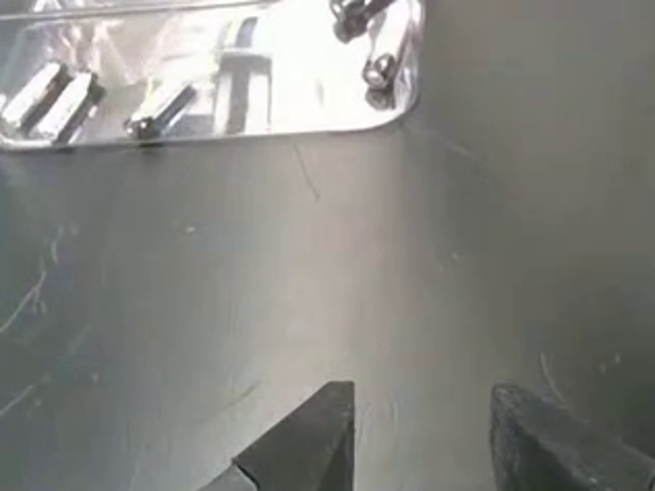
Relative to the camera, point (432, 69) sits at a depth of 14.7 inches.
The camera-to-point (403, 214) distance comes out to 12.5 inches.
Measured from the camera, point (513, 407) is 3.7 inches away.
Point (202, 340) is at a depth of 11.5 inches.
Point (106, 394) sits 11.2 inches from the camera.
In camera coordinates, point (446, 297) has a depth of 11.4 inches.
